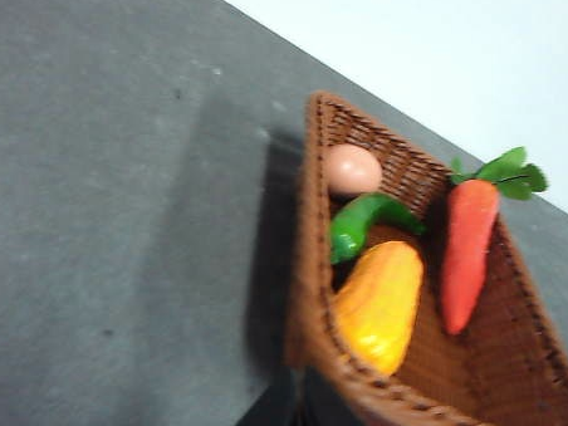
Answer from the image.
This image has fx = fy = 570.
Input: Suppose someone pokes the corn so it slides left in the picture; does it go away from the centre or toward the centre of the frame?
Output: toward the centre
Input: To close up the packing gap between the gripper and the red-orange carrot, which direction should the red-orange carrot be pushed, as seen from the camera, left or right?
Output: left
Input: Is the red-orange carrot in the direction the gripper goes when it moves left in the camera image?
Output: no
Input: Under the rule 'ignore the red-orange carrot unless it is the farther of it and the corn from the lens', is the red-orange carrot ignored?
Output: no
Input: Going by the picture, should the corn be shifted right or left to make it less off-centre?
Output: left
